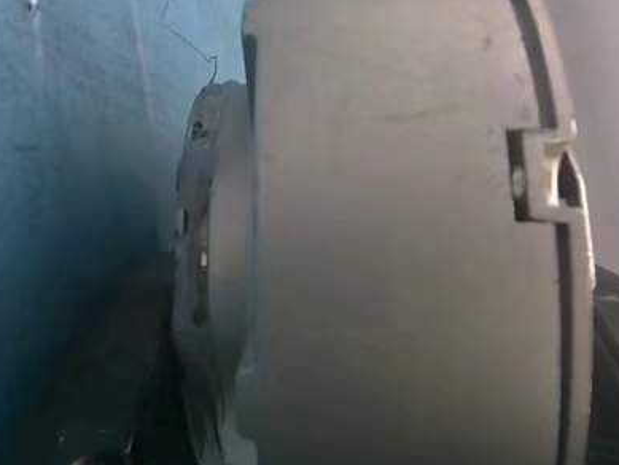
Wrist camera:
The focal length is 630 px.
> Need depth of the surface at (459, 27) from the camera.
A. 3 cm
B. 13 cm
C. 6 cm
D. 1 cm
C.
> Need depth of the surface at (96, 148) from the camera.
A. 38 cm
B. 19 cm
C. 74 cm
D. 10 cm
D.
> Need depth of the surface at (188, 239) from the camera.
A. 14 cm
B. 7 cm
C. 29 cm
B.
